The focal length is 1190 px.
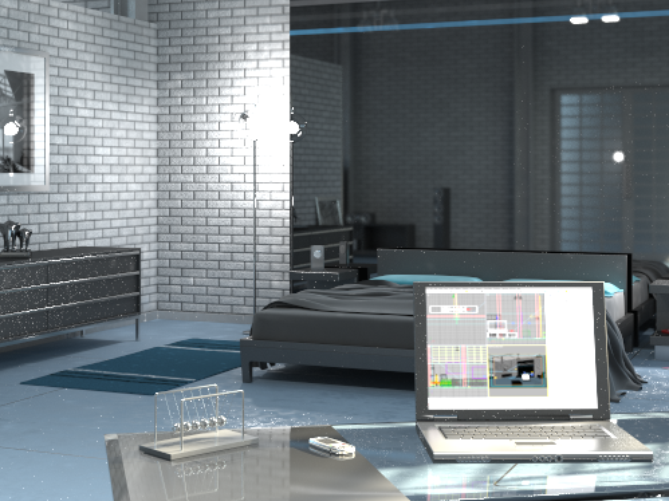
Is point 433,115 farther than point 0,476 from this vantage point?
Yes

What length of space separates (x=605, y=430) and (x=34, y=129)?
6.77 meters

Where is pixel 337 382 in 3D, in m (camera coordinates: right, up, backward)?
(0.01, -0.77, -7.05)

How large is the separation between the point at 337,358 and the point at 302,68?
3259 mm

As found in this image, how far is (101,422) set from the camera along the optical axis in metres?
5.88

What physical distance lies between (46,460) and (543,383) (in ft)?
10.7

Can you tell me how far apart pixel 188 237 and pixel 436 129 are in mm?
2377

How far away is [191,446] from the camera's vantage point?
7.08 ft

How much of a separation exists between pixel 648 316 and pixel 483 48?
2253 millimetres

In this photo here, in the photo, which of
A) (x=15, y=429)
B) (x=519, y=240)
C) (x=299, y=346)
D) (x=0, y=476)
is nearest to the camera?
(x=0, y=476)

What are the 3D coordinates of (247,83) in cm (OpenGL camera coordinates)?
(-71, 137, -964)

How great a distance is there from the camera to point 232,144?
31.9ft

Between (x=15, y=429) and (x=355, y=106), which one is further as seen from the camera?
(x=355, y=106)

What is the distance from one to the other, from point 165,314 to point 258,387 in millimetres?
3341

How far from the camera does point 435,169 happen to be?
8925 millimetres

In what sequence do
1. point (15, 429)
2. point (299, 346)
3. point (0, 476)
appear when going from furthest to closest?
point (299, 346)
point (15, 429)
point (0, 476)

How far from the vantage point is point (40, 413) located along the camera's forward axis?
6099mm

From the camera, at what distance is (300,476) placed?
200 cm

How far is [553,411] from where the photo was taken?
92.6 inches

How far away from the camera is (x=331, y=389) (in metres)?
6.83

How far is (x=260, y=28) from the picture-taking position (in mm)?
9571

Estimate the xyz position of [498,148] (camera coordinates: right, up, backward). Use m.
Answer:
(1.20, 0.76, -8.74)

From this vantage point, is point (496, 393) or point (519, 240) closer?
point (496, 393)
